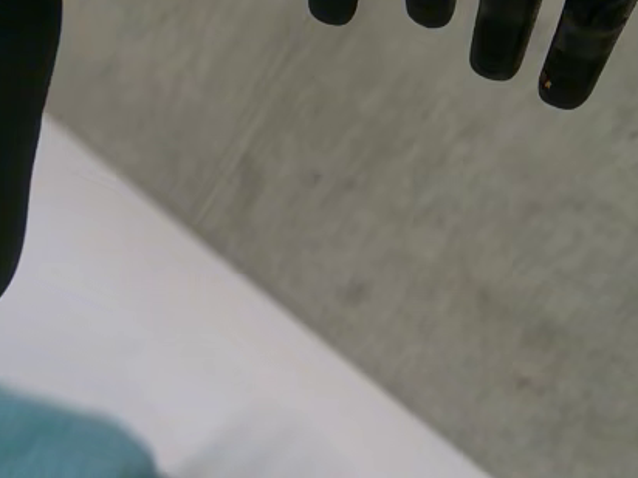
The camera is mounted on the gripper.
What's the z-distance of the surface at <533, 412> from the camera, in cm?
64.3
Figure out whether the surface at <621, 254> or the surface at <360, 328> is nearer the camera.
surface at <621, 254>
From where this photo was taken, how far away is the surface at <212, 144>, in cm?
73.3
